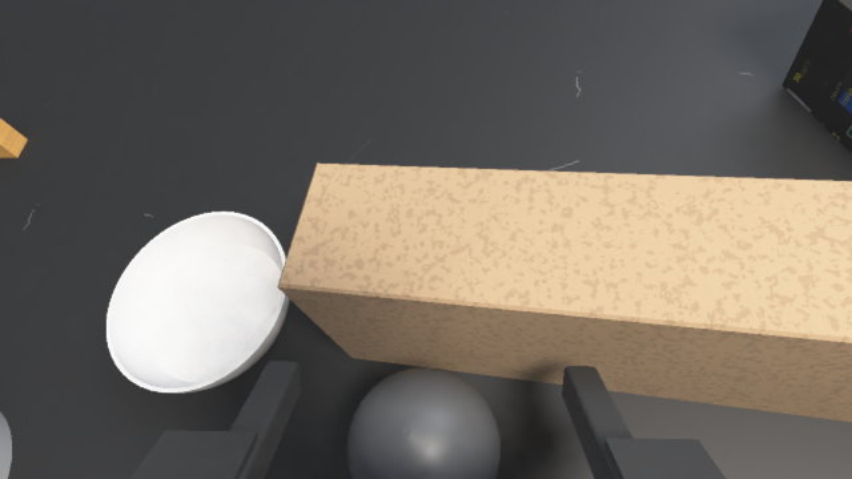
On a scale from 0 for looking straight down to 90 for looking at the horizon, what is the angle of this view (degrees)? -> approximately 31 deg
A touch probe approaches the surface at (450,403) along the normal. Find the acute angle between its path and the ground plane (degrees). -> approximately 52 deg
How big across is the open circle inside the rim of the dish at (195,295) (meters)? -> approximately 0.07 m
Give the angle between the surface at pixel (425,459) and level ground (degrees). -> approximately 23 deg
